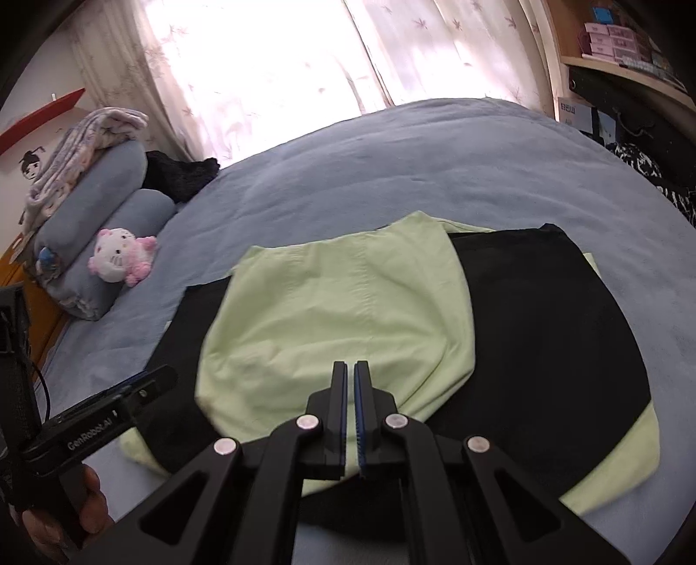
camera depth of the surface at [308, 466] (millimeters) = 64
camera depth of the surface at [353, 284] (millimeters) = 267
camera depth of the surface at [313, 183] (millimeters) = 541
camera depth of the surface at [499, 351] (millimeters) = 175
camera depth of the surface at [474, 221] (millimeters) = 307
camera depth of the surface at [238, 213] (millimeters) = 592
